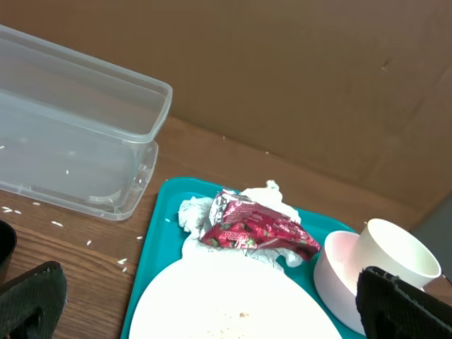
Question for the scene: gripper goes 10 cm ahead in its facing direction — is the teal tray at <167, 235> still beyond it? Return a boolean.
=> true
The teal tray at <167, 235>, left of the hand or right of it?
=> left
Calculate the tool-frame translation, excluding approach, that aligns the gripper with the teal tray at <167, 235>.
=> left 5.0 cm, then down 13.7 cm
